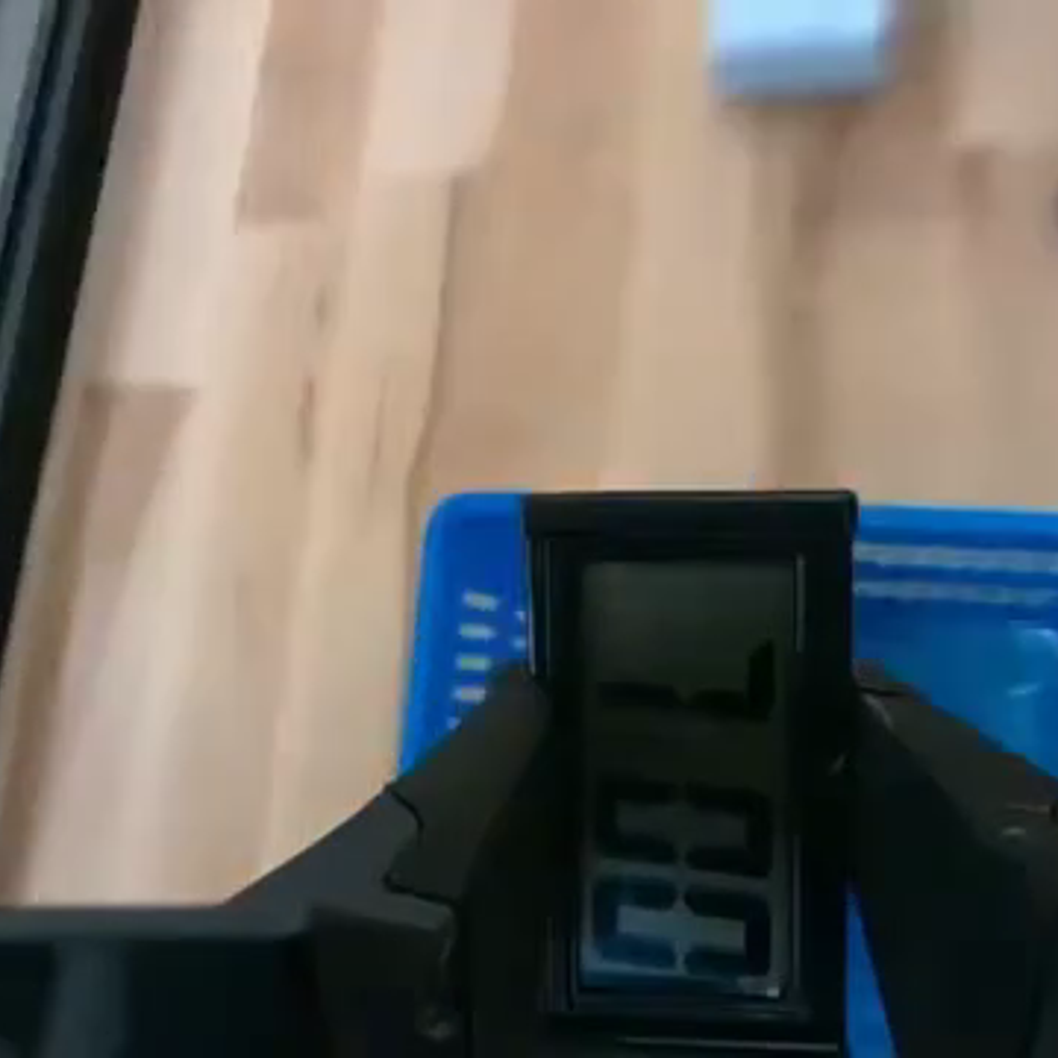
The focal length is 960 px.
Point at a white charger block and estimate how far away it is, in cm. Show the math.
Position in the image: (794, 48)
Edges: (712, 48), (891, 48)
Apparent size = 891 - 712 = 179 px
Real size ≈ 4.8 cm
Distance = focal length × real size / apparent size = 960 × 4.8 / 179 = 25.7 cm
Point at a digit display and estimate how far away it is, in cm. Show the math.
Position in the image: (692, 621)
Edges: (687, 562), (687, 988)
Apparent size = 988 - 562 = 426 px
Real size ≈ 4.3 cm
Distance = focal length × real size / apparent size = 960 × 4.3 / 426 = 9.7 cm
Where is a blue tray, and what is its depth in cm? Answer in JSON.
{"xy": [1030, 612], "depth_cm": 20.9}
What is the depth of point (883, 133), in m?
0.261
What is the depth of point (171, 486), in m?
0.291
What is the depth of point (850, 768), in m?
0.093
